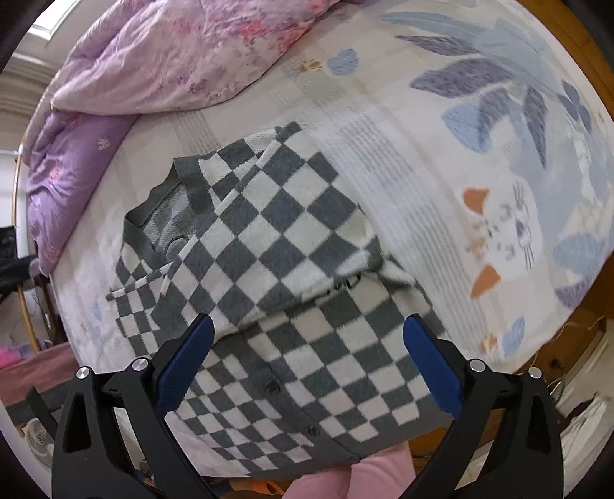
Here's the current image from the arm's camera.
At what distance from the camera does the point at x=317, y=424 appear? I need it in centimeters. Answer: 33.3 cm
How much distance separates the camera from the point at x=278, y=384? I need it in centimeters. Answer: 34.1 cm
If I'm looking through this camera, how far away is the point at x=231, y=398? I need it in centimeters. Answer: 36.7 cm
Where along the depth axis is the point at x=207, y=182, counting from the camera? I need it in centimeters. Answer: 35.0 cm
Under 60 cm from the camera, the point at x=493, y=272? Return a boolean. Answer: True
